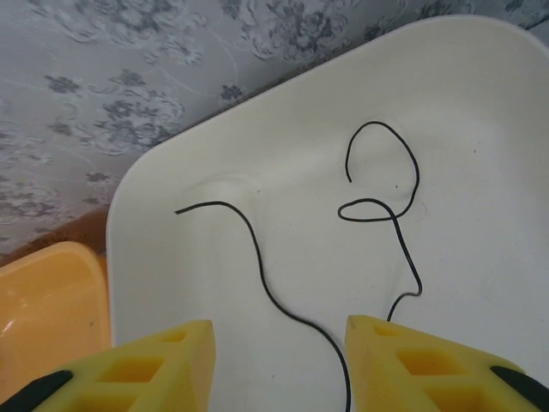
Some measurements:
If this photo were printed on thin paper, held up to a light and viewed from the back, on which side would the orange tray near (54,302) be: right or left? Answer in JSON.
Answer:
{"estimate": "right"}
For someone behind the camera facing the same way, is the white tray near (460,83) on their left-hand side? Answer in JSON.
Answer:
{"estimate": "no"}
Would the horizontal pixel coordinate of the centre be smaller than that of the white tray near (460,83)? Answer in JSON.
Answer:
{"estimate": "yes"}
